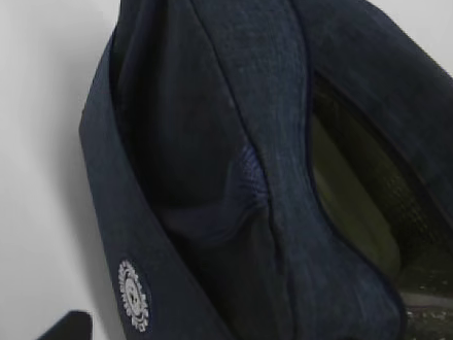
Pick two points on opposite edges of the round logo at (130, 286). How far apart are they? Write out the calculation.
Real size ≈ 3.8 cm
Edge pixels: (122, 262), (145, 331)
Size in pixels = √((145 − 122)² + (331 − 262)²) = 73 px
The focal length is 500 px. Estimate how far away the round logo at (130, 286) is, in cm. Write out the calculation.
Distance from the camera = focal length × real size ÷ size in pixels = 500 × 3.8 ÷ 73 = 26.0 cm
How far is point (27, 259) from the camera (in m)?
0.318
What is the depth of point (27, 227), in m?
0.329
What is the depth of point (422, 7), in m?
0.531
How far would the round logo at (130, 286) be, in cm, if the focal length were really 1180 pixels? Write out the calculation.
Distance from the camera = focal length × real size ÷ size in pixels = 1180 × 3.8 ÷ 73 = 61.4 cm
